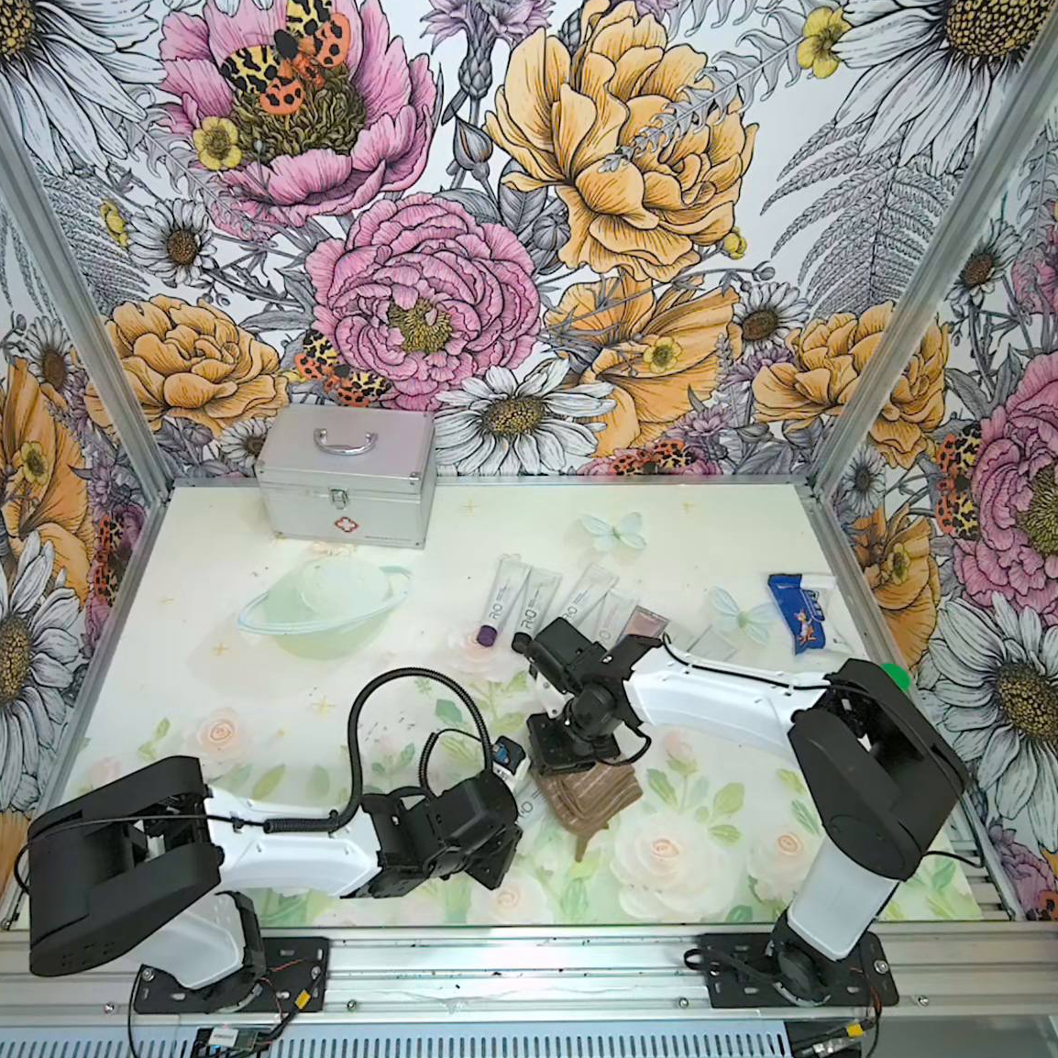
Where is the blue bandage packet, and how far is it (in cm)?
(799, 607), 103.0 cm
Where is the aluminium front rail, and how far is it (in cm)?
(432, 1003), 74.3 cm
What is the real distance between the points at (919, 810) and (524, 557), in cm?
70.9
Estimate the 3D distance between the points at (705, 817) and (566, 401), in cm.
65.3
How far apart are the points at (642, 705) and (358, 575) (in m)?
0.589
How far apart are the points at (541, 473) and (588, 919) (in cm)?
74.1
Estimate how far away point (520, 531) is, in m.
1.168
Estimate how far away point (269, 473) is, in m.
1.043
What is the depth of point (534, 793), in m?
0.862
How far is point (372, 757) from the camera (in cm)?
92.1
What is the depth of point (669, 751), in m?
0.918
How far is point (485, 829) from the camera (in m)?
0.653
